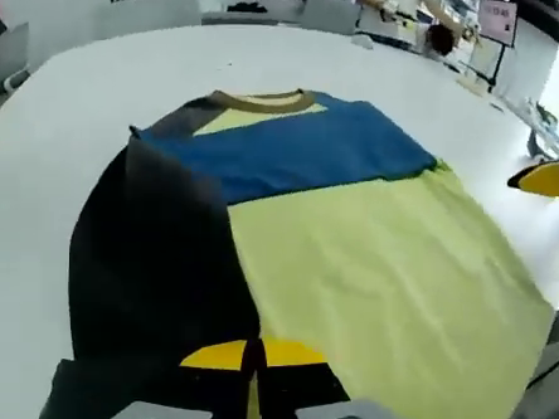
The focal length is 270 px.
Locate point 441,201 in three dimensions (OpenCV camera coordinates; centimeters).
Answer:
(16.2, -0.9, 23.2)

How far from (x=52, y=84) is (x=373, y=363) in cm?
63.8

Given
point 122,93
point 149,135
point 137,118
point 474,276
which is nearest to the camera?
point 474,276

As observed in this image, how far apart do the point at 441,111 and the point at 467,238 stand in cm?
39.5

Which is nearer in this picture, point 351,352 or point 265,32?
point 351,352

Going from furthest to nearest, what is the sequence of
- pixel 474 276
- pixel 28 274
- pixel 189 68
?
pixel 189 68, pixel 474 276, pixel 28 274

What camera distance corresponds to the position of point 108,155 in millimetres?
207

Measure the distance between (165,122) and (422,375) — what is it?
29.6 centimetres

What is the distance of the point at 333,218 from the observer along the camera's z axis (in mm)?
190

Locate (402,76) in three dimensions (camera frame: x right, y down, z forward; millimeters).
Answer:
(351, -370, 622)

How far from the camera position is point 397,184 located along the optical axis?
23.5 centimetres

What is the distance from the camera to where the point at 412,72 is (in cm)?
72.7

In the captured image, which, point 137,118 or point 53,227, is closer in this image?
point 53,227

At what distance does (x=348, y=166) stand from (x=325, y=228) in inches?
3.17

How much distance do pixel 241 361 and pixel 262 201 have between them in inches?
4.76

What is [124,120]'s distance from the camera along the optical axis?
0.828 ft

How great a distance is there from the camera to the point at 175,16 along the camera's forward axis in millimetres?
835

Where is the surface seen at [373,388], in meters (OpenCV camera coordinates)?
(0.053, 0.092, 0.111)

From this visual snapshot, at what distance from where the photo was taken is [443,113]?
46.4 cm

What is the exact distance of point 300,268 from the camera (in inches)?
6.18

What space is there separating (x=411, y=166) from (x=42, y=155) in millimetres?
393

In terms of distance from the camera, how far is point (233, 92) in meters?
0.329

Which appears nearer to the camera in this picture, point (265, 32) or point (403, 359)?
point (403, 359)
